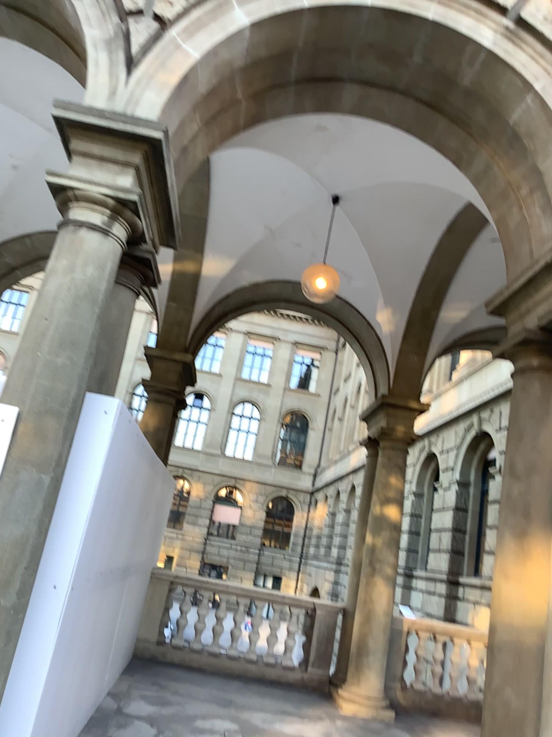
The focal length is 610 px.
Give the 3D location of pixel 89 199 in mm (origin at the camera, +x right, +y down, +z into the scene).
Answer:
(-1002, -872, 3295)

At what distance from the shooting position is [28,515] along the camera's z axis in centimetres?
289

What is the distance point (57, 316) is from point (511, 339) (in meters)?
2.97

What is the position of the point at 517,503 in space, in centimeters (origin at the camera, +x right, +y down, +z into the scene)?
(149, 88, 376)

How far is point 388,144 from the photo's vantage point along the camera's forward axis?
4945mm

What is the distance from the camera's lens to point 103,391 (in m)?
3.75

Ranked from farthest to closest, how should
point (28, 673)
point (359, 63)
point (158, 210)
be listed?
point (359, 63) → point (158, 210) → point (28, 673)

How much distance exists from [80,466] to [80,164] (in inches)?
64.4

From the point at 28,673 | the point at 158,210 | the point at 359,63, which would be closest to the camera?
the point at 28,673

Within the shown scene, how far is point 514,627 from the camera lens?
3.56 metres

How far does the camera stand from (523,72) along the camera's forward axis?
12.4 feet

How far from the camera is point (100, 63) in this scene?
3596 millimetres

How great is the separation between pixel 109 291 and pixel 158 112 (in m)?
1.08

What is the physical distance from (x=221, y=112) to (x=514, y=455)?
305 centimetres

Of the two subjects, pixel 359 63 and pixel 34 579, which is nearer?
pixel 34 579

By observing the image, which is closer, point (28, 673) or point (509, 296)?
point (28, 673)

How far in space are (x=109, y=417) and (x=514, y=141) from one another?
321cm

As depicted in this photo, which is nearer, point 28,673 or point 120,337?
point 28,673

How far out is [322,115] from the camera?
481 centimetres

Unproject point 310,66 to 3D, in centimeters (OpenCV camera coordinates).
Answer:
(25, -205, 427)

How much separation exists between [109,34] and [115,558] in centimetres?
351

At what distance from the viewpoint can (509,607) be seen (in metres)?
3.62

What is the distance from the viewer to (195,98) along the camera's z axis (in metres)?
3.83
